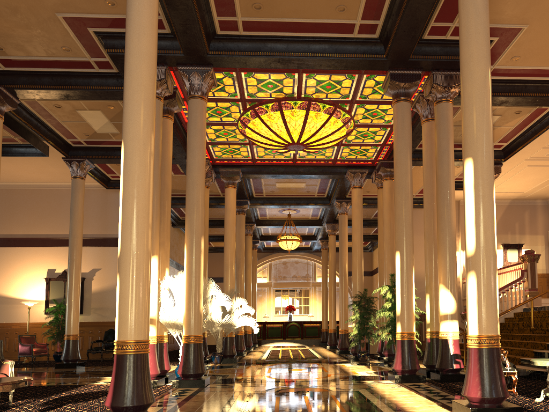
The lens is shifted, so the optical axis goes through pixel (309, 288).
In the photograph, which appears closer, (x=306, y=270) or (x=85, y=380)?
(x=85, y=380)

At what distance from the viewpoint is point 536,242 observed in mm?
19867

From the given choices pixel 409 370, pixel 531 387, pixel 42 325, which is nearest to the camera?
pixel 531 387

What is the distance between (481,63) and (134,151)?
409cm

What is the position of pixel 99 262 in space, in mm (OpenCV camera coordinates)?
(-7553, -946, 16638)

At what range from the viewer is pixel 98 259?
1665 centimetres

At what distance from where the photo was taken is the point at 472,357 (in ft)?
17.3

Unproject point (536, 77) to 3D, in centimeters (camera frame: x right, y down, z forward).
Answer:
(467, -444, 980)

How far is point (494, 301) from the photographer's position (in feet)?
17.2

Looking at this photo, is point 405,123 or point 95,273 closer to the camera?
point 405,123

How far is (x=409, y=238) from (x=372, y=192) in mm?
9719

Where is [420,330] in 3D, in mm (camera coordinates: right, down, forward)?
(4597, 1716, 19486)

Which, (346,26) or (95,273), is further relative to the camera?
(95,273)

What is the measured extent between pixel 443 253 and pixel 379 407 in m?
3.95

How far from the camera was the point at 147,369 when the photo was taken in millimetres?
5082

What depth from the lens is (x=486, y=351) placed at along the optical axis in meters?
5.18

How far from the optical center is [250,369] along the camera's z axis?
38.4 ft

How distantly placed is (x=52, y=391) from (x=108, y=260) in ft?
31.2

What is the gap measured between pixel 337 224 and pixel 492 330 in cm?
1711

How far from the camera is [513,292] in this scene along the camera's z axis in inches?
595

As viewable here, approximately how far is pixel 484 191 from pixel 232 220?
32.8ft

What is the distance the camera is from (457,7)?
24.9 feet

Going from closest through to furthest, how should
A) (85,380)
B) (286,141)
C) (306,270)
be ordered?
1. (85,380)
2. (286,141)
3. (306,270)
